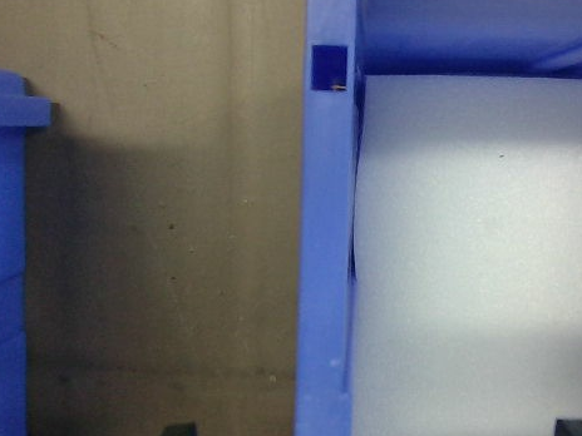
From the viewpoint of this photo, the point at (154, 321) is 11.5 in away.
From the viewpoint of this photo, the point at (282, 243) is 11.0 in away.
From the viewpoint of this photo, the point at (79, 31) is 10.9 in away.
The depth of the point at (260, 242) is 11.0 in.
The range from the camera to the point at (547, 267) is 10.3 in.
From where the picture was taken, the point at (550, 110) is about 9.9 in away.
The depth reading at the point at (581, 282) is 10.2 in.
